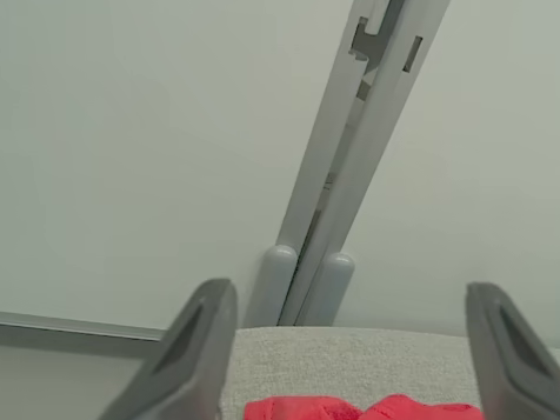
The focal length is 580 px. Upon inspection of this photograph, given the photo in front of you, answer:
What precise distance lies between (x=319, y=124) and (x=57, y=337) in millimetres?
455

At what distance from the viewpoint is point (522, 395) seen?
79 mm

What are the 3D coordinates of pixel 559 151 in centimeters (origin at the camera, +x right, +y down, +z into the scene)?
(31.3, -6.6, 62.6)

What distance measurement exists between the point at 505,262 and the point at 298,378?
1.463 feet

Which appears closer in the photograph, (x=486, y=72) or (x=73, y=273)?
(x=486, y=72)

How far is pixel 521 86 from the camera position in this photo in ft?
1.90

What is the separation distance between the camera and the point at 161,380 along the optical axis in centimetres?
8.3

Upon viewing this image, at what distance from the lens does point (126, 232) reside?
2.092 feet

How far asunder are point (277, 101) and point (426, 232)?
0.24m

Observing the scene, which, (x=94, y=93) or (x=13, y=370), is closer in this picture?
(x=94, y=93)

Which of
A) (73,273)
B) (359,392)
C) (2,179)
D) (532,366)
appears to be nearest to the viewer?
(532,366)

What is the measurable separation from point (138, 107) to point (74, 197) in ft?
0.40

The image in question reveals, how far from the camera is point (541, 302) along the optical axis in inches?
29.79

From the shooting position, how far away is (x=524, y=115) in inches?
23.54

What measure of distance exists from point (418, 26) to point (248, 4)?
6.24 inches

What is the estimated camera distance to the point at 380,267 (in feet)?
2.29

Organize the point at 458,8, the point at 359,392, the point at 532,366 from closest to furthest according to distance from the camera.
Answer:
the point at 532,366 → the point at 359,392 → the point at 458,8

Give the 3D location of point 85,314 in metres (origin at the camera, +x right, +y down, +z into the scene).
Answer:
(-0.230, 0.126, 0.698)

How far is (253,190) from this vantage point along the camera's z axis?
2.045ft

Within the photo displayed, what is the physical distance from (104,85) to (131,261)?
0.20m

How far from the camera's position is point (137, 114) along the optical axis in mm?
566

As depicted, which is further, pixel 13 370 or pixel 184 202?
pixel 13 370

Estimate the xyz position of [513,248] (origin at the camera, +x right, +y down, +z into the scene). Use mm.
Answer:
(293, 49, 699)
